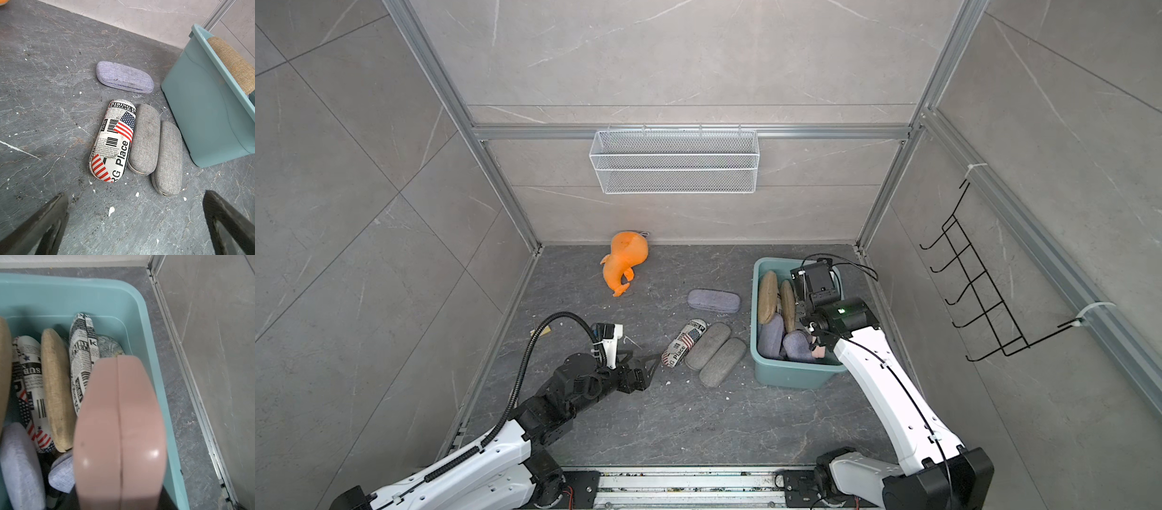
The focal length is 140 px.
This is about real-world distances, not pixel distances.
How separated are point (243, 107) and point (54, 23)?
475mm

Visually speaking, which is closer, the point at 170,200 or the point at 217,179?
the point at 170,200

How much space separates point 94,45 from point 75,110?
226 millimetres

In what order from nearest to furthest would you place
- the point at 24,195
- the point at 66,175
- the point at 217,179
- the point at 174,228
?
the point at 24,195
the point at 66,175
the point at 174,228
the point at 217,179

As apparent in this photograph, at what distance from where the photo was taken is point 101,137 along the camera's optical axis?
0.252m

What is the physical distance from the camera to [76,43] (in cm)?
37.6

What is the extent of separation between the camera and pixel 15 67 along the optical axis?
0.272 metres

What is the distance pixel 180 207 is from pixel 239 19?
2.518 feet

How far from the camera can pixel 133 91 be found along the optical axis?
372mm

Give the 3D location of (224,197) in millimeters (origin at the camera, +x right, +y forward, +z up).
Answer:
(241, 343, -162)

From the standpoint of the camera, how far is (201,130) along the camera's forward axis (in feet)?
1.058

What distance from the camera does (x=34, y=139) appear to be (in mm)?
229

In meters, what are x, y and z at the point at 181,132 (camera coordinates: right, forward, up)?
(0.149, 0.380, -0.013)

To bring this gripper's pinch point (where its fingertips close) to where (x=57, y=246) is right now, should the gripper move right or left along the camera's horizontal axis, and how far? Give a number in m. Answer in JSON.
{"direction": "left", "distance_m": 0.046}

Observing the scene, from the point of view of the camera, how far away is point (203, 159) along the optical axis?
328 millimetres

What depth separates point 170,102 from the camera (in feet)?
1.349

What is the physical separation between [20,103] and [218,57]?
0.372 metres

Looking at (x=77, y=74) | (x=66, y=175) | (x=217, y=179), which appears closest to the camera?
(x=66, y=175)

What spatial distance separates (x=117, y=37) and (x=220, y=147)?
44.7 cm

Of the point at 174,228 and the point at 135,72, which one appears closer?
the point at 174,228

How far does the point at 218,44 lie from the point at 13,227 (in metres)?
0.441

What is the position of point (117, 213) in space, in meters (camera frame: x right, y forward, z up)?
(-0.014, 0.229, -0.126)

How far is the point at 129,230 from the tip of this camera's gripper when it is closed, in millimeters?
163

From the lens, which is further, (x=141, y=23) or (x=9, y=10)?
(x=141, y=23)

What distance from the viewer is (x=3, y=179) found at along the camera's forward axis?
0.193 m

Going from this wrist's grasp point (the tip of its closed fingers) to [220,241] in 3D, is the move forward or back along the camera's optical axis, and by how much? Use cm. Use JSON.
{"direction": "back", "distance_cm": 1.9}

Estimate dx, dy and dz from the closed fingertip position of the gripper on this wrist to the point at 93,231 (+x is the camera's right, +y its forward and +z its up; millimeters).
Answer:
(-53, 109, -88)
